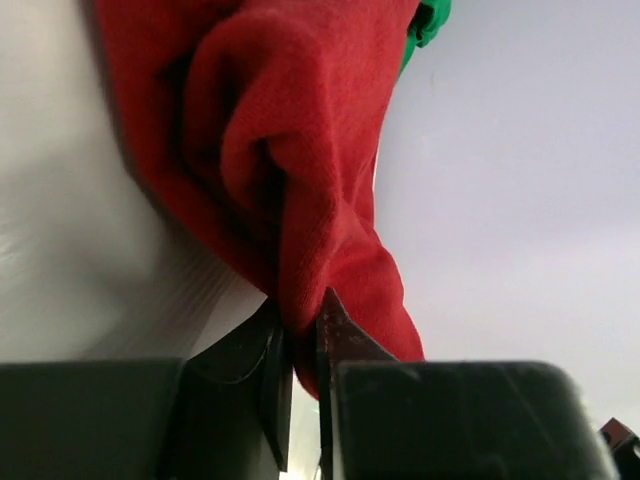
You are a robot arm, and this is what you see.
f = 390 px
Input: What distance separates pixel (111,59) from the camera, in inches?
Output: 3.0 inches.
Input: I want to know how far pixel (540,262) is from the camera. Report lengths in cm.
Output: 74.5 centimeters.
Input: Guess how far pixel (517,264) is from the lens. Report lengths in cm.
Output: 75.9 centimeters.
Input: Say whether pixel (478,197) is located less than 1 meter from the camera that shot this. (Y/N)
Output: Y.
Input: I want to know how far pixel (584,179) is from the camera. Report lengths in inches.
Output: 26.0 inches.
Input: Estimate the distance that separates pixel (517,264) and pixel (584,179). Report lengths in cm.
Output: 19.1 centimeters.
